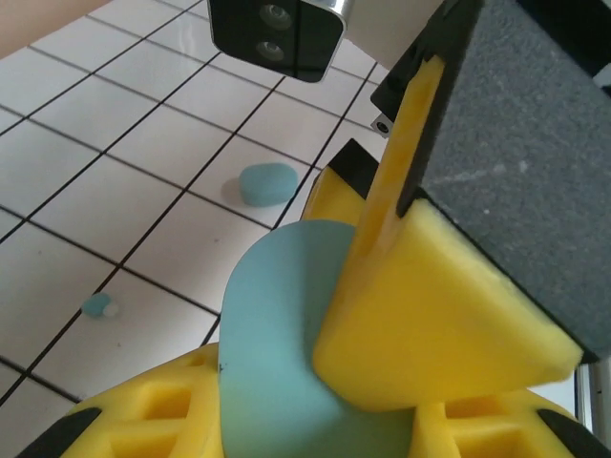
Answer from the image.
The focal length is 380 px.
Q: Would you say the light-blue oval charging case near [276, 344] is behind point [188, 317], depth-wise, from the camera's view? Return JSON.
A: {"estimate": false}
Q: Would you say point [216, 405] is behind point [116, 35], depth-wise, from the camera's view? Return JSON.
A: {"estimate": false}
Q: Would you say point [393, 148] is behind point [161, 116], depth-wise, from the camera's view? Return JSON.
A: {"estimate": false}
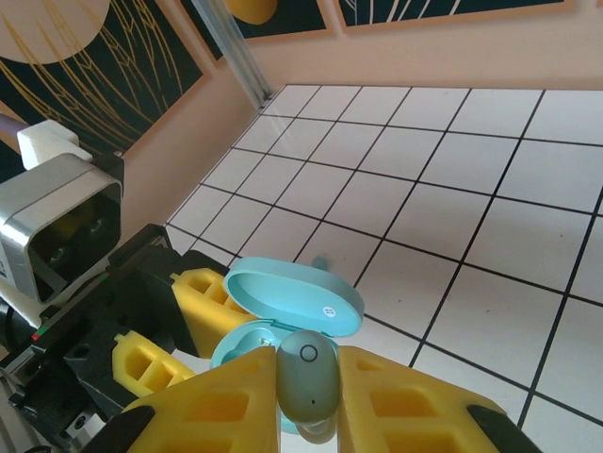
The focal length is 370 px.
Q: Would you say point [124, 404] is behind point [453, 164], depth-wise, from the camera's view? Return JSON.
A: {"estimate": false}
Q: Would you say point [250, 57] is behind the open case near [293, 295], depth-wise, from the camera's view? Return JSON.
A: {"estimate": true}
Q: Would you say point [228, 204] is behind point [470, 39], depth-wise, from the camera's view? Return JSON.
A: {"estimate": true}
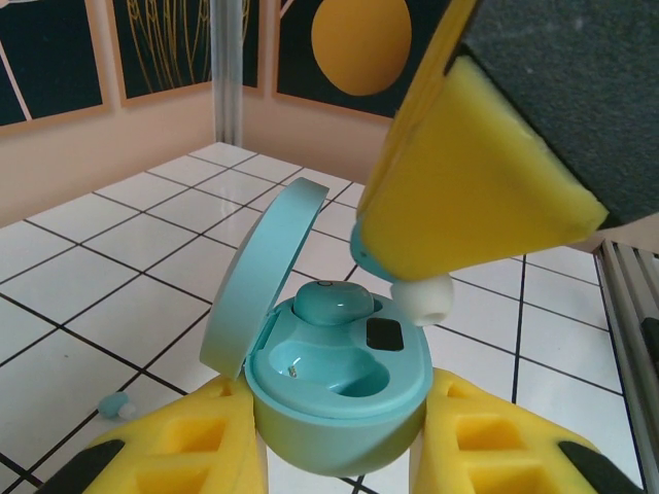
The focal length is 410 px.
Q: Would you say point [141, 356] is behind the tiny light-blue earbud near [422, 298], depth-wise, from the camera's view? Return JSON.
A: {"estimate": true}
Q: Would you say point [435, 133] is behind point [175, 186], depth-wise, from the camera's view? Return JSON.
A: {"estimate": false}
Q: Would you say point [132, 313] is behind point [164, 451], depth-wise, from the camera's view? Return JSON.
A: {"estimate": true}
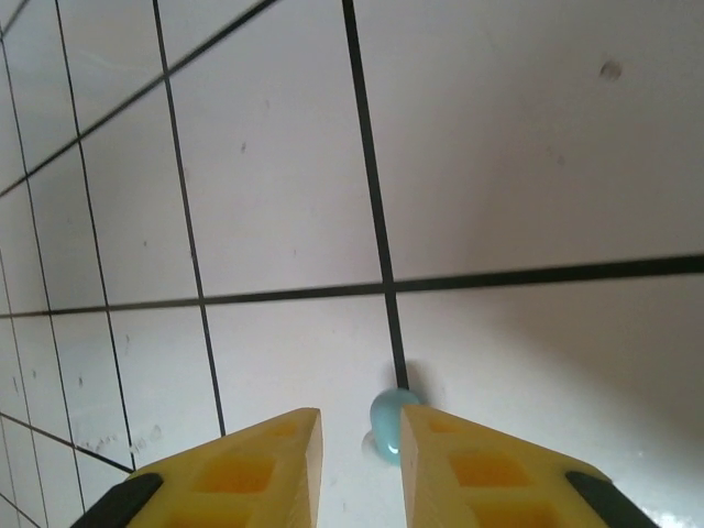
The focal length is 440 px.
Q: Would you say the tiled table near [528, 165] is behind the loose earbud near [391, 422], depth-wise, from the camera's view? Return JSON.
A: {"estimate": false}
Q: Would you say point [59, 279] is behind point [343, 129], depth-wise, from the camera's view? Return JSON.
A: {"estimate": true}
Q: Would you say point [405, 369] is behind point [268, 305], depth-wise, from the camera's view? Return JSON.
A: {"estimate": false}
